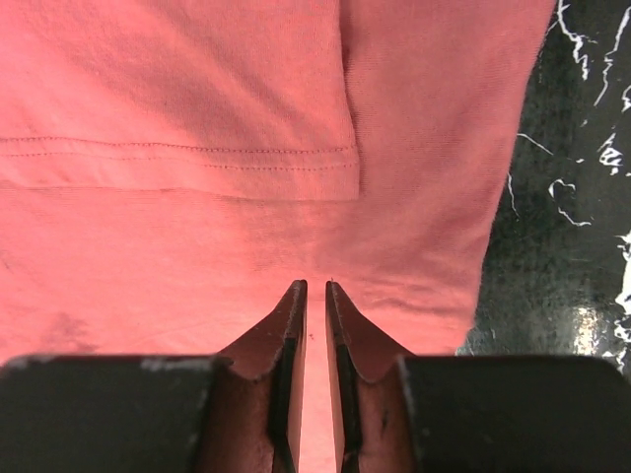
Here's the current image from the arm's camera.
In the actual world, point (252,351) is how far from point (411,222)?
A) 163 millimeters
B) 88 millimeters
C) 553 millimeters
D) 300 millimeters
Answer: B
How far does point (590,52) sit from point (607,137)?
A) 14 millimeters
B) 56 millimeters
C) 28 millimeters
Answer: C
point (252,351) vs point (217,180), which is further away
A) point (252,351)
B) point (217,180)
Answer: B
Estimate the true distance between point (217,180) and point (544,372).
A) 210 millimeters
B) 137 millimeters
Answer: B
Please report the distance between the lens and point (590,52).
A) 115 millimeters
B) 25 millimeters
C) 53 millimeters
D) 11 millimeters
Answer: A
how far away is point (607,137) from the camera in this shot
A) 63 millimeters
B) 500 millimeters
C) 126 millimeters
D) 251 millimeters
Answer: C
